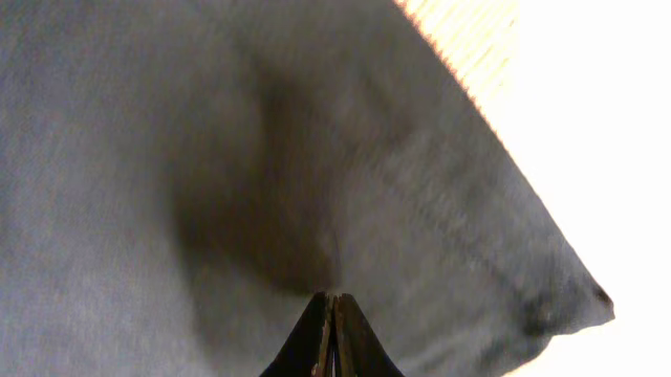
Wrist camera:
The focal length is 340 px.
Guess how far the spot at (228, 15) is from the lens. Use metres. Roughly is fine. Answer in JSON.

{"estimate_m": 0.08}

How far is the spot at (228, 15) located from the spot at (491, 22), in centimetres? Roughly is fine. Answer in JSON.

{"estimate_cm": 6}

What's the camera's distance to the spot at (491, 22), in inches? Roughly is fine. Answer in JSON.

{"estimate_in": 3}

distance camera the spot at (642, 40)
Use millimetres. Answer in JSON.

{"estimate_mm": 87}

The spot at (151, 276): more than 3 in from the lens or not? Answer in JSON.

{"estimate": true}

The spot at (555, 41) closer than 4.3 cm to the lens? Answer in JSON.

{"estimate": false}

